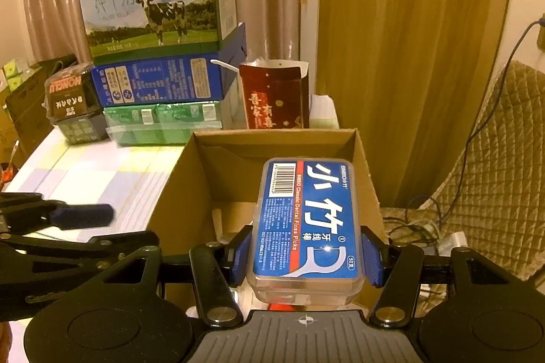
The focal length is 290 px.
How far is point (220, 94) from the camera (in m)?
0.440
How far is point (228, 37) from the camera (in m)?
0.422
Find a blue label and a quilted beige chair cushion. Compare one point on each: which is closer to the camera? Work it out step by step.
Blue label: at (308, 228), depth ≈ 12.8 cm
Quilted beige chair cushion: at (536, 143), depth ≈ 42.3 cm
Depths: 12.8 < 42.3
Closer: blue label
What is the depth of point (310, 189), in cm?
14.5
